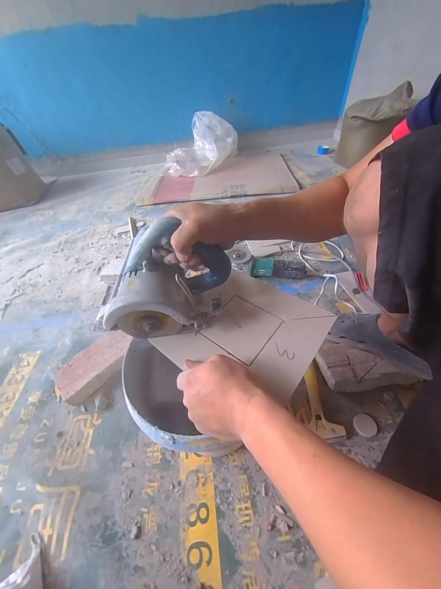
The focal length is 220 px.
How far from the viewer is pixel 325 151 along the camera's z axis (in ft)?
5.627

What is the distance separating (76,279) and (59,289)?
0.069 meters

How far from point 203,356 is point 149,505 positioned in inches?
12.75

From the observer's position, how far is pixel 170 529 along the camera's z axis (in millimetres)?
381

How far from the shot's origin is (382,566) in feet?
0.349

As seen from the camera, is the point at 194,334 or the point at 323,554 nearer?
the point at 323,554

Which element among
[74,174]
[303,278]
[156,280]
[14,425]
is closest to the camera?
[156,280]

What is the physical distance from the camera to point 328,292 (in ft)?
2.338

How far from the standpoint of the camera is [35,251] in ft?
3.403

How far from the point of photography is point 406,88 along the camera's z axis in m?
1.069

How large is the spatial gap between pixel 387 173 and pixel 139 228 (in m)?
1.101

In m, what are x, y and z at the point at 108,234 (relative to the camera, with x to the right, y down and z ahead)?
(-0.563, -0.300, 1.096)

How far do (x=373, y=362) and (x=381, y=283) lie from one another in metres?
0.328

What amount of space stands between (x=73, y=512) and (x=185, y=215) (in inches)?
22.14

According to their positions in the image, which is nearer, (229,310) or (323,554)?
(323,554)

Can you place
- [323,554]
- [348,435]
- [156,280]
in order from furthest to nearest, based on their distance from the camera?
[348,435]
[156,280]
[323,554]

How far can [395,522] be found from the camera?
0.114 m

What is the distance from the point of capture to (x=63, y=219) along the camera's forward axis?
1.229 metres

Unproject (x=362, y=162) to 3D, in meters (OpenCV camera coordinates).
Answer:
(0.210, -0.193, 0.321)

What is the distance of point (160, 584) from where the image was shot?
338mm

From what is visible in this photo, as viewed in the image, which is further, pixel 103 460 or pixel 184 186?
pixel 184 186

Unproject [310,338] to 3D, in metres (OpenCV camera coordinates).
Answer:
(0.137, 0.066, 0.331)

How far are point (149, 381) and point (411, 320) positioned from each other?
15.44 inches
